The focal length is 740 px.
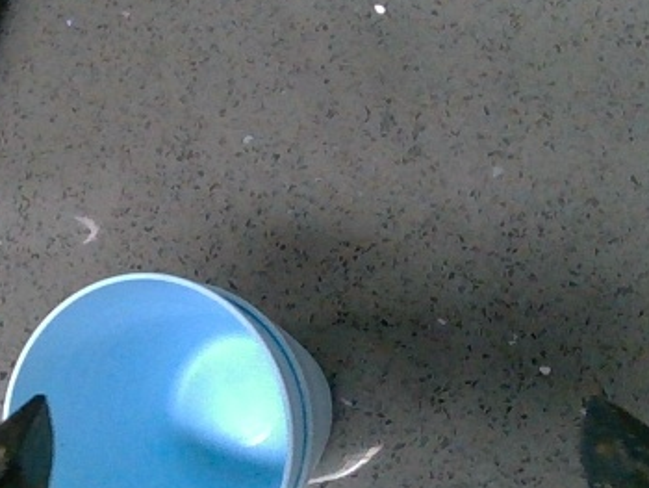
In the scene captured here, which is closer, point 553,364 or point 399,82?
point 553,364

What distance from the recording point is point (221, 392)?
0.265 meters

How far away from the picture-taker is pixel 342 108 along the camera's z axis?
284 millimetres

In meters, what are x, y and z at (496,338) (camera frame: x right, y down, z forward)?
(0.058, 0.032, 0.258)

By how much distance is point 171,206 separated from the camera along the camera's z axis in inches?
11.51

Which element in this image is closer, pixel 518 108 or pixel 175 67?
pixel 518 108

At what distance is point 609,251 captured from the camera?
256 mm

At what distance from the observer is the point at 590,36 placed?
0.270 meters

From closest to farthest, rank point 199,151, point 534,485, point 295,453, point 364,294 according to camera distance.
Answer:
point 295,453
point 534,485
point 364,294
point 199,151

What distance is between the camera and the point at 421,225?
10.64 inches

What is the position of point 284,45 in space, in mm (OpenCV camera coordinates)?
(-16, -79, 294)

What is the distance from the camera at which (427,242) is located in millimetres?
269

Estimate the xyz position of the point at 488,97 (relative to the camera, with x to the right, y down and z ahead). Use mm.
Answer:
(58, -53, 273)

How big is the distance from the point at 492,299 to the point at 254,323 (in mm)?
107

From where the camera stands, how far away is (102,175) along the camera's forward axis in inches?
11.86

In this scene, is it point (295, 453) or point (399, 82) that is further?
point (399, 82)

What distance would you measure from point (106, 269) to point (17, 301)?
4.3cm

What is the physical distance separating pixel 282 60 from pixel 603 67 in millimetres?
116

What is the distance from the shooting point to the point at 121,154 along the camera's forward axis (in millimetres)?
301

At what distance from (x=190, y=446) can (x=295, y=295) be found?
0.066m

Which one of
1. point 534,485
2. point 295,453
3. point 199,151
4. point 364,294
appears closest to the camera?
point 295,453

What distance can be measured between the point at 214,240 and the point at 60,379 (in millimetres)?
106

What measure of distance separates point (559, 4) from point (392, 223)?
0.098 meters
